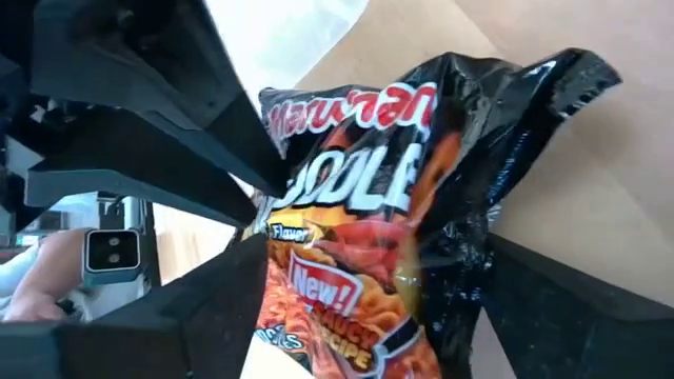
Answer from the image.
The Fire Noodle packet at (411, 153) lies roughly 3.6 cm from the fingertips.
